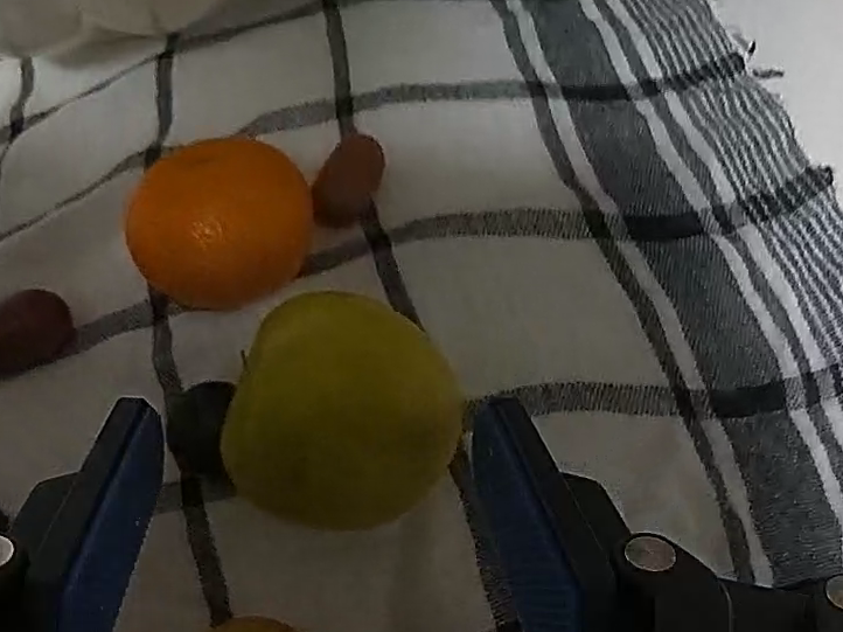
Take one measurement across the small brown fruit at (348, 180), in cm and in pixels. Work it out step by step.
True span ≈ 2.7 cm
Endpoints: (327, 224), (370, 137)
Apparent span = √((370 − 327)² + (224 − 137)²) = 97 px
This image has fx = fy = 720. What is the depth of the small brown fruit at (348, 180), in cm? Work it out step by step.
Depth = focal length × true span ÷ apparent span = 720 × 2.7 ÷ 97 = 20.0 cm
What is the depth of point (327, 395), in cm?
12.5
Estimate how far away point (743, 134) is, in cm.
19.0
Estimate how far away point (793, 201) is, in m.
0.17
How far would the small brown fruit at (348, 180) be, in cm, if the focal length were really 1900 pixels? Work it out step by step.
Depth = focal length × true span ÷ apparent span = 1900 × 2.7 ÷ 97 = 52.9 cm
